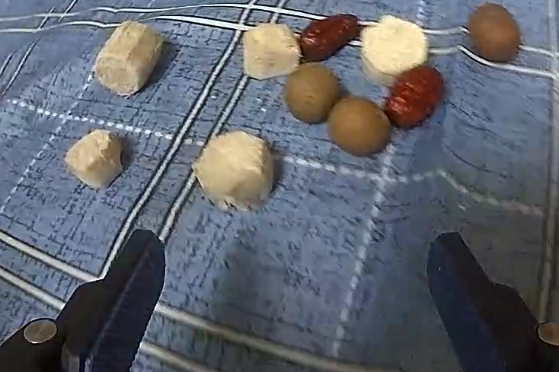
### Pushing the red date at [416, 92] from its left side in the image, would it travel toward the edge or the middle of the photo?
The edge.

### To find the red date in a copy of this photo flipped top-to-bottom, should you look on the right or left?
Right.

